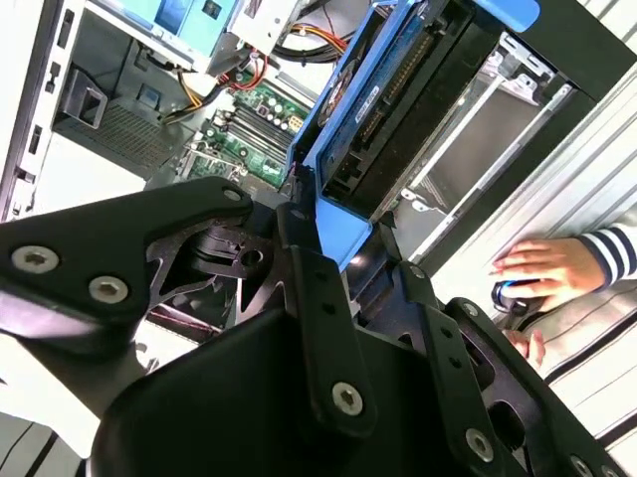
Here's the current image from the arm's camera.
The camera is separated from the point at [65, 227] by 2.8 inches.
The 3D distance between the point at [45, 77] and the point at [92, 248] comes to 11.4 inches.
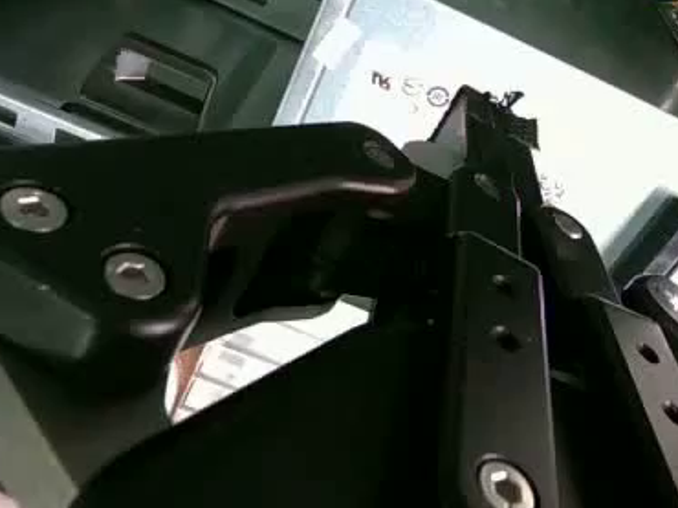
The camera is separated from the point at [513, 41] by 7.5 inches.
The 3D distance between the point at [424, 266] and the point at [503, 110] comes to 2.3 inches.
